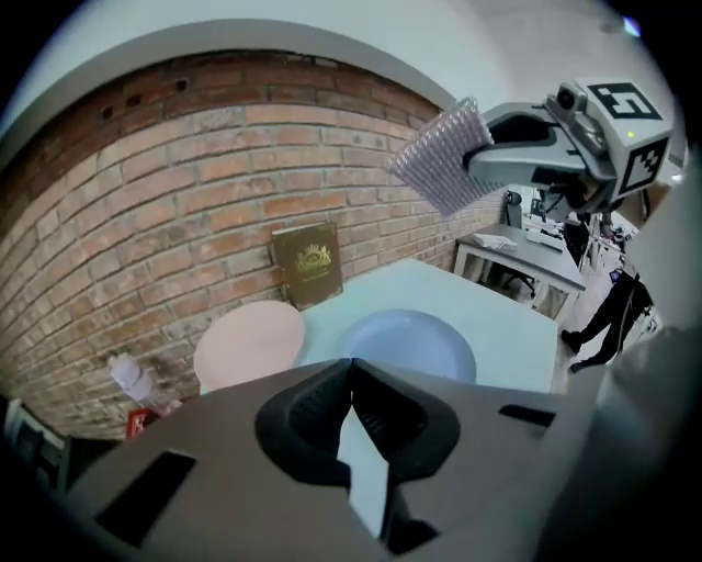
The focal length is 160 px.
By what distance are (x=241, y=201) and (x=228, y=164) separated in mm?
90

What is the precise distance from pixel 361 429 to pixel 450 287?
1.601 feet

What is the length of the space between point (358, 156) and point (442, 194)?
1.364 feet

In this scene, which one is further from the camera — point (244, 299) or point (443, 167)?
point (244, 299)

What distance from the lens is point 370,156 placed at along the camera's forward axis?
45.1 cm

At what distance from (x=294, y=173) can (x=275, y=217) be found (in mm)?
119

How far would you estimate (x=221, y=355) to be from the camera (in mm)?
291

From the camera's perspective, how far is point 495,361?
10.14 inches

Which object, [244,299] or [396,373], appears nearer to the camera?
[396,373]

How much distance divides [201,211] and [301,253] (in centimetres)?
24.7

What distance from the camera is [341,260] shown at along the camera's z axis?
537mm

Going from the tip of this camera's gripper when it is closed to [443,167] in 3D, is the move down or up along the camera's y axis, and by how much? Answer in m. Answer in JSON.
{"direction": "up", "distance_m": 0.143}

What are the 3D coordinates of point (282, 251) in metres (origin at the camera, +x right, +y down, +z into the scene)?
(-0.151, -0.061, 0.351)

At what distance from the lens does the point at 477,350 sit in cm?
29.0

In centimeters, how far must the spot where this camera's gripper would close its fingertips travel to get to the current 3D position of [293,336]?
26.9

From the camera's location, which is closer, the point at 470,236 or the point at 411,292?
the point at 411,292

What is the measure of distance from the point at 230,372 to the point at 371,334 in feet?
1.000

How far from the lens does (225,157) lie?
10.19 inches

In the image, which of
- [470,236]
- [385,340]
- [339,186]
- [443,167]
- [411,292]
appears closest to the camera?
[443,167]

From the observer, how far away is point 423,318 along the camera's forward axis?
0.352 m

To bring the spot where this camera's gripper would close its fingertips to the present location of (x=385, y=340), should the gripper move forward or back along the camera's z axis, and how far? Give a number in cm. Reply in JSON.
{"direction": "forward", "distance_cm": 22.5}

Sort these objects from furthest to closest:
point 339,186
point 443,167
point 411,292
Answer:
point 411,292
point 339,186
point 443,167

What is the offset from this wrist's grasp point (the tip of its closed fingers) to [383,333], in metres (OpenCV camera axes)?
(0.063, 0.065, 0.241)

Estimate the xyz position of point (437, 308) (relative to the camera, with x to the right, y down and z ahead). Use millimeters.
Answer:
(237, 82, 423)

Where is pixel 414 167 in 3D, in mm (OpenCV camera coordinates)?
(49, -87, 111)

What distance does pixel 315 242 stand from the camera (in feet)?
1.279

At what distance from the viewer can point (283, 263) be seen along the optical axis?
14.33 inches
